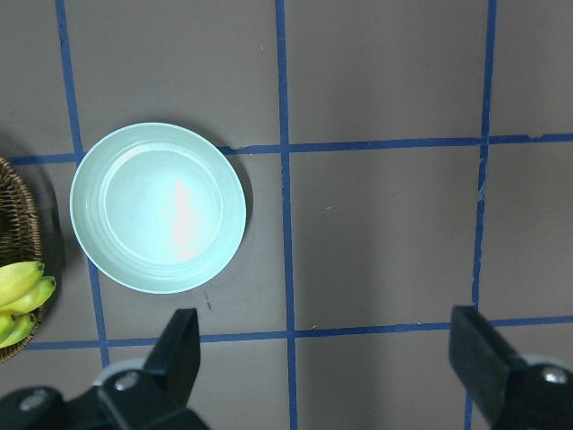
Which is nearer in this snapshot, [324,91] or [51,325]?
[324,91]

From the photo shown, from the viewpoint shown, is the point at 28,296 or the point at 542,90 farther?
the point at 542,90

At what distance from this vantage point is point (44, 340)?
0.525 meters

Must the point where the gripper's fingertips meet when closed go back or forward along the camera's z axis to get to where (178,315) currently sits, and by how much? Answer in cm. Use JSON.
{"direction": "back", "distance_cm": 2.3}

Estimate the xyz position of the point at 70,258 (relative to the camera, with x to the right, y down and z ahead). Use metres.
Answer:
(-0.270, 0.054, 0.506)

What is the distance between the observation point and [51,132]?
47.7 centimetres

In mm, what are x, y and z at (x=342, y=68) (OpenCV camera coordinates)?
(56, -166, 477)

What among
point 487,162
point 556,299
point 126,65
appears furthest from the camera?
point 556,299

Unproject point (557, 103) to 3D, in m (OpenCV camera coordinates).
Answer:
(0.313, -0.131, 0.495)

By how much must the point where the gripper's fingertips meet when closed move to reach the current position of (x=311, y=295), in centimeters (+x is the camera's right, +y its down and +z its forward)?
(1.0, 6.4, 36.9)

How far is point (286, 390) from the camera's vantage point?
0.552 meters

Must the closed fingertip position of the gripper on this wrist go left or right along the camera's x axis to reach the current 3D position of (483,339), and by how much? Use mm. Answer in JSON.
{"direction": "right", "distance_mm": 43}

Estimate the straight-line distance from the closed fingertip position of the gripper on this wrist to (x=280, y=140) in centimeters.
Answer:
35.4

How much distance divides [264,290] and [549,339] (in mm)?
384

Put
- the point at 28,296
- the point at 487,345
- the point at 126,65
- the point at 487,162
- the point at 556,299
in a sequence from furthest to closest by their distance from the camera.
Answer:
the point at 556,299, the point at 487,162, the point at 126,65, the point at 28,296, the point at 487,345

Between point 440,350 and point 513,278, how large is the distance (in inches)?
5.21

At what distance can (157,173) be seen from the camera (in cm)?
48.5

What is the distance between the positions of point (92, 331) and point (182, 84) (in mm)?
325

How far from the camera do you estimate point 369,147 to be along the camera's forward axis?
1.625 ft

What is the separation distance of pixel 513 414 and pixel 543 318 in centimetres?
55.9

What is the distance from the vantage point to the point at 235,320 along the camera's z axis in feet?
1.740

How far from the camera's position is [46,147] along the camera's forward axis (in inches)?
18.88

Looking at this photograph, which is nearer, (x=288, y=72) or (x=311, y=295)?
(x=288, y=72)

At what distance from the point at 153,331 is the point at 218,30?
0.369 m

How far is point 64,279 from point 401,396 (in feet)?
1.506

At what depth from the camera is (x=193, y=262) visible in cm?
50.2

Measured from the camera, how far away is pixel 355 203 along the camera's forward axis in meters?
0.508
